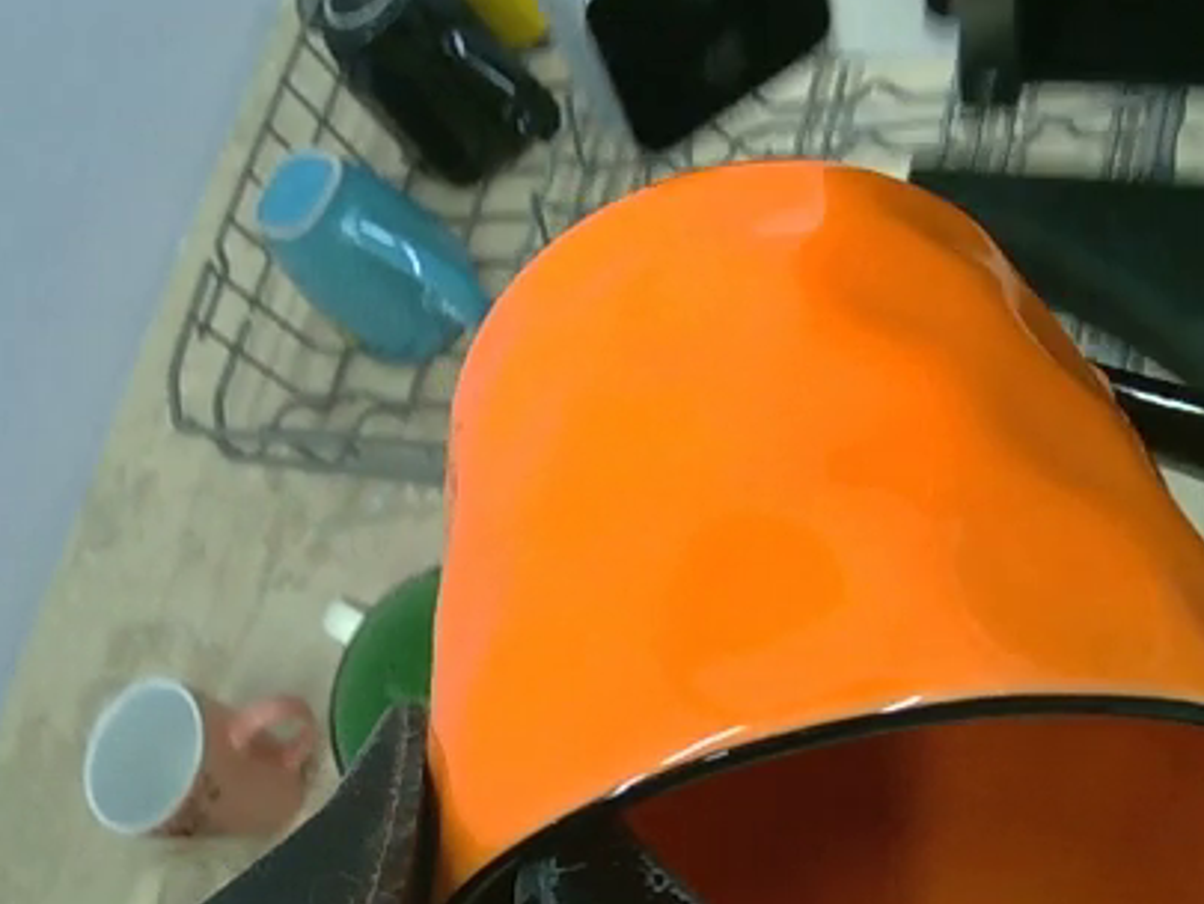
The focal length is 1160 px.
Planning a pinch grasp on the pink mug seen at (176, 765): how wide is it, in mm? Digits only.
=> 62
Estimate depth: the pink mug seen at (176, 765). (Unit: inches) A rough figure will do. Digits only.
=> 21
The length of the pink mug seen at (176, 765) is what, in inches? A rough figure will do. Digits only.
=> 4
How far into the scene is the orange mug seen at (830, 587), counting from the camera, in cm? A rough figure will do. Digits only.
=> 10
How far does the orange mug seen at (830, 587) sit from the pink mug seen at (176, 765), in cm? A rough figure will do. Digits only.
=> 48
